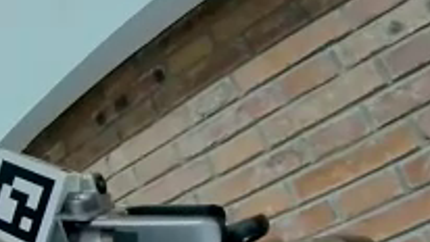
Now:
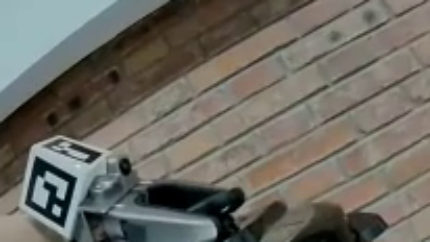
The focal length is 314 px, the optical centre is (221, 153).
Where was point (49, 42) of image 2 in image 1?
[90, 43]
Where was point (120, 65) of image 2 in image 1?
[164, 64]
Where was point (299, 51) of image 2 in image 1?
[355, 44]
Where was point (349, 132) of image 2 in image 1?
[411, 138]
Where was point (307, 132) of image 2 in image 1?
[363, 137]
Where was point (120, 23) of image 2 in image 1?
[161, 21]
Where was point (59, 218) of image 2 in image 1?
moved
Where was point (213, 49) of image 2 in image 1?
[261, 44]
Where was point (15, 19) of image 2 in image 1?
[59, 21]
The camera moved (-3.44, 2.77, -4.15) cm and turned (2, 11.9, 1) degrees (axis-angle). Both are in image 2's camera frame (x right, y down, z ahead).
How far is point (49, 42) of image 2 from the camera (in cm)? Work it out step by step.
Match in image 1: (90, 43)
Lens distortion: too large to triangulate
Depth by eye ≈ 55.7 cm
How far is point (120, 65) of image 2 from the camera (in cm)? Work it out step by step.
Match in image 1: (164, 64)
Lens distortion: too large to triangulate
Depth by eye ≈ 67.5 cm
